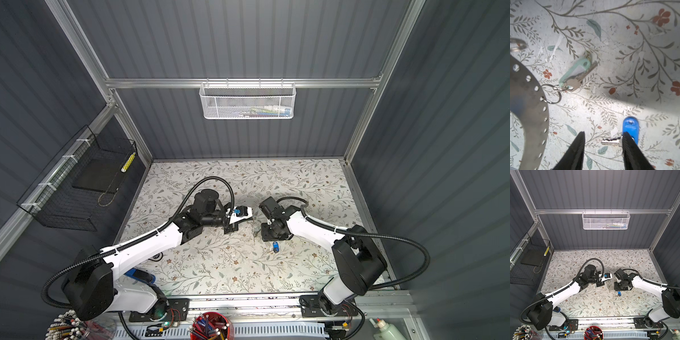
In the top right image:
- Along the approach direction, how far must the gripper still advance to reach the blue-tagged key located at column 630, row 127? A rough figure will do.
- 0.03 m
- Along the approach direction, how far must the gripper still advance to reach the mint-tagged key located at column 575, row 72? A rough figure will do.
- 0.06 m
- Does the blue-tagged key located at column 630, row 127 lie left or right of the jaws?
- Right
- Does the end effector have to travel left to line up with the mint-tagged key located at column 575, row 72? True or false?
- True
